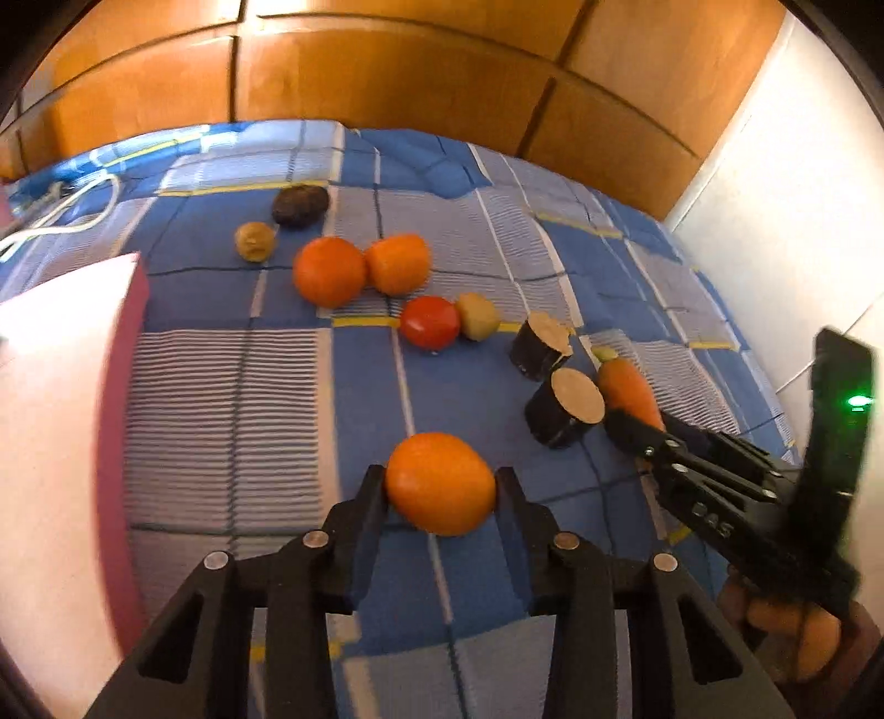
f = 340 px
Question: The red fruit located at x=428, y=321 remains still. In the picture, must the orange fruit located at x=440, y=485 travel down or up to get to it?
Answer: up

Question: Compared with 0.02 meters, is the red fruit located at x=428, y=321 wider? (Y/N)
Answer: Y

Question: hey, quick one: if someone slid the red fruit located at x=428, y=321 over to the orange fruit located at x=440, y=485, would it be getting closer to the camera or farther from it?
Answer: closer

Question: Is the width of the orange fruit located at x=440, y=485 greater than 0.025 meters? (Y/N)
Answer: Y

